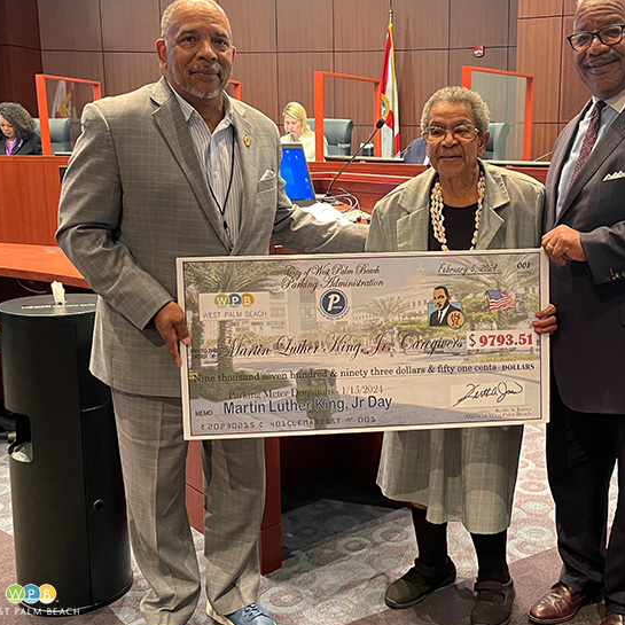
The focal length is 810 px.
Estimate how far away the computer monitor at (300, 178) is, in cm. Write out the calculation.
Edges: (286, 144), (303, 206)
Real size ≈ 28.9 cm
Size in the image = sqrt((303 - 286)^2 + (206 - 144)^2) = 64 px
Depth = focal length * real size / size in the image = 810 * 28.9 / 64 = 365.8 cm
